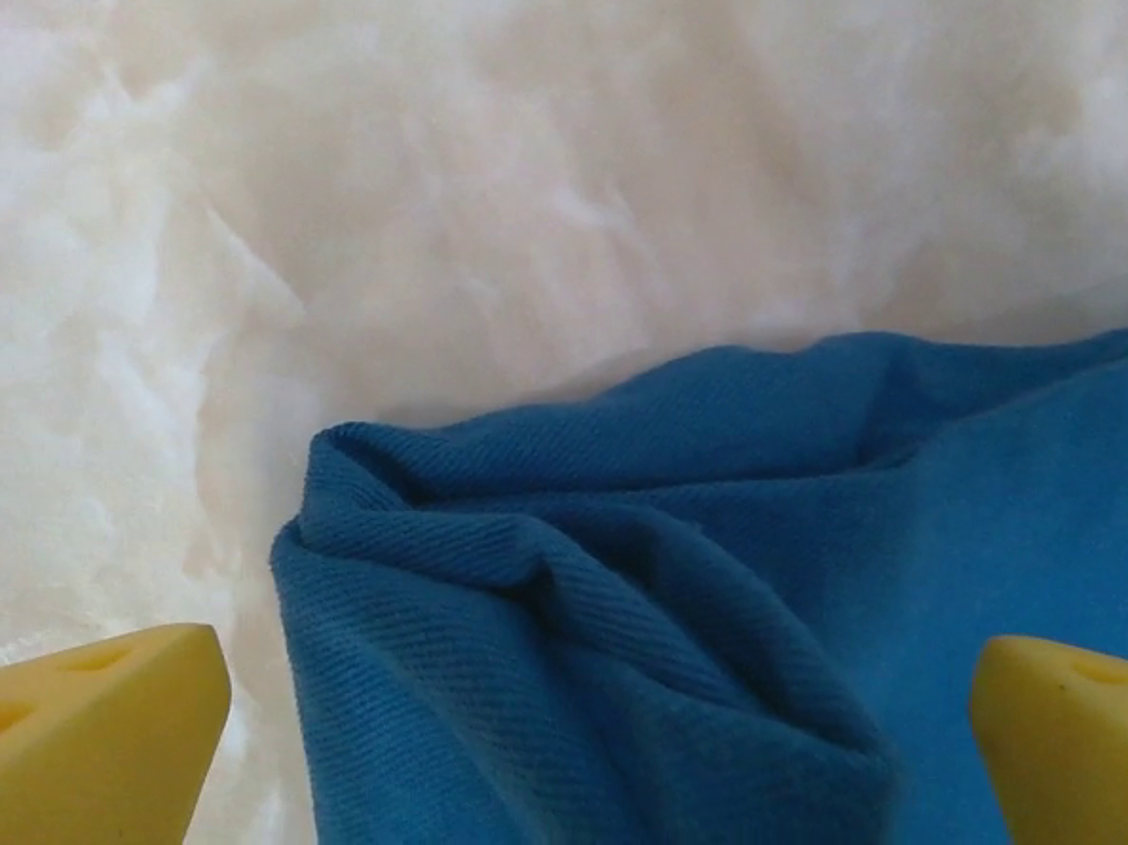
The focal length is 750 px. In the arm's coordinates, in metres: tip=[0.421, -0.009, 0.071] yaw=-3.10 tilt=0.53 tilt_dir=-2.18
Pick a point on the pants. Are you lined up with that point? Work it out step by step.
Pants: at (724, 599)
Where the gripper would land: (563, 624)
Gap right in the picture ≈ 0.025 m
Gap up in the picture ≈ 0.002 m
Picture right, in the arm's axes = (cos(yaw), sin(yaw)) = (cos(-3.10), sin(-3.10)) = (-0.999, -0.042)
Picture up, in the arm's axes = (-sin(yaw), cos(yaw)) = (0.042, -0.999)
Move = gap right · picture right + gap up · picture up = 0.025 · (-0.999, -0.042) + 0.002 · (0.042, -0.999) = (-0.025, -0.003) m
New position = tip + move = (0.421, -0.009) + (-0.025, -0.003) = (0.396, -0.012) m
Length of the move = √((-0.025)² + (-0.003)²) = 0.025 m
Lined up (within 0.02 m)? 0.025 ≥ 0.02, so no
